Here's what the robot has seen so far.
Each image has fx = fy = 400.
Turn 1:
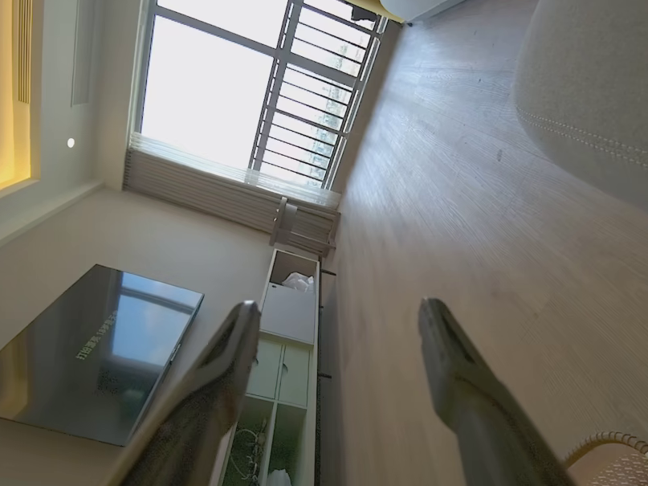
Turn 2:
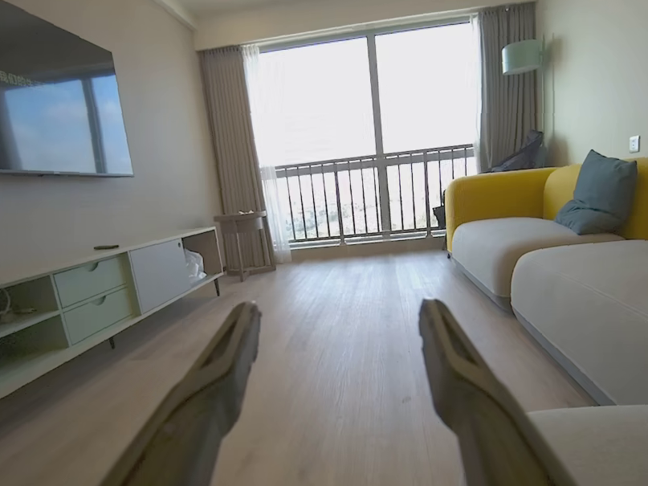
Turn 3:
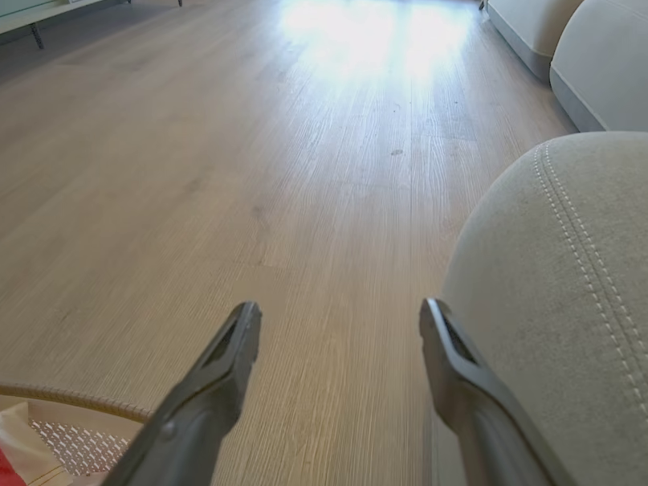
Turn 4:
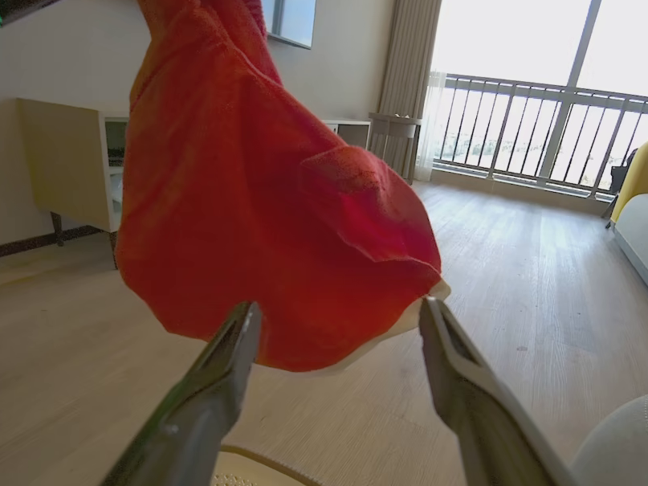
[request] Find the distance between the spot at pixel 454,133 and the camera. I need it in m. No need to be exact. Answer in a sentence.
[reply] It's 3.4 m away.
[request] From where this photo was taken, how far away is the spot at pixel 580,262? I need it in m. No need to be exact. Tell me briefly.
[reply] Depth: 1.8 m.
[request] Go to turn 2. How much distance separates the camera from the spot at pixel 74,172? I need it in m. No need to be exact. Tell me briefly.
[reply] 1.9 m, roughly.
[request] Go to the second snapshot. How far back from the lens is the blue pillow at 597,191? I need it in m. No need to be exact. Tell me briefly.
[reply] Roughly 1.6 m.
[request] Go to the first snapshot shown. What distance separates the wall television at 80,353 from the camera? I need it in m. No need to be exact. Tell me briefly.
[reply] Somewhere near 1.9 m.
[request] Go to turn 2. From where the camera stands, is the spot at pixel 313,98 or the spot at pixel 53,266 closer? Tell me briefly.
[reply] Closer: the spot at pixel 53,266
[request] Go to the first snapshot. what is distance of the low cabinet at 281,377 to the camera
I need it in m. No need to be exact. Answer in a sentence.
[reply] It's 1.8 m away.
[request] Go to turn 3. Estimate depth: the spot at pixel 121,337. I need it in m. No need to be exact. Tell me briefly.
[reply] 0.6 m, roughly.
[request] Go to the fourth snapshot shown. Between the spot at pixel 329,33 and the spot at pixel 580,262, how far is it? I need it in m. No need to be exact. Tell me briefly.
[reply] Close to 2.0 m.
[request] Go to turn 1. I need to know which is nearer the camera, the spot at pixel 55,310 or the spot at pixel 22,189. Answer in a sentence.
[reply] The spot at pixel 55,310 is closer.
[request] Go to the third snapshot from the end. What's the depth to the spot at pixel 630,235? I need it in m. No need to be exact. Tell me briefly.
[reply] Estimated at 1.5 m.
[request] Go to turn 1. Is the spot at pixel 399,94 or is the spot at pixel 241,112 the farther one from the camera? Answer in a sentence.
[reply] The spot at pixel 241,112 is deeper.
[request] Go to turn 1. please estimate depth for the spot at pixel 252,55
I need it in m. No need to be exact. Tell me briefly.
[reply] Looks like 3.3 m.
